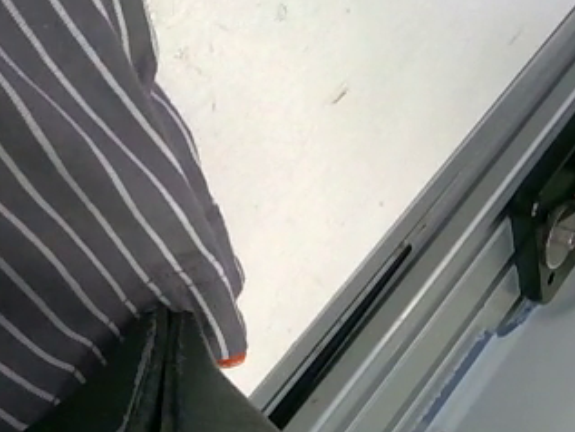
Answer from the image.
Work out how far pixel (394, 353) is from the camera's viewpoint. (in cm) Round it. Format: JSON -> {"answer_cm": 27}
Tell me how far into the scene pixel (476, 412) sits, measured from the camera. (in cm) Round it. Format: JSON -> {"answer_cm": 33}
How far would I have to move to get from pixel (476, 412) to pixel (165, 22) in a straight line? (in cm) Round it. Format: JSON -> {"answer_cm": 25}
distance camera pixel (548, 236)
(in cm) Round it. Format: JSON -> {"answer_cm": 32}
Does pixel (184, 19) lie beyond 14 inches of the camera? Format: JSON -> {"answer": false}
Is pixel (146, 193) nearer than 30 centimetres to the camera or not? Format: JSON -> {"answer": true}
